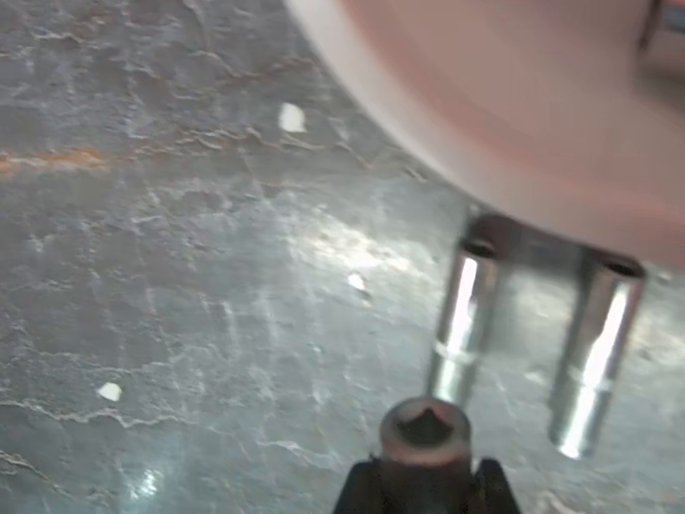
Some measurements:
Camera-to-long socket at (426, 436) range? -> 89 millimeters
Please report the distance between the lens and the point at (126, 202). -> 168 millimeters
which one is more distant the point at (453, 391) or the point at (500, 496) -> the point at (453, 391)
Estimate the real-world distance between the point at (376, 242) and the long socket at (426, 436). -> 62 millimeters
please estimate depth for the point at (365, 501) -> 87 millimeters
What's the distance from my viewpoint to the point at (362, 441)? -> 168 millimeters
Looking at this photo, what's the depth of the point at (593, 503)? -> 146 millimeters
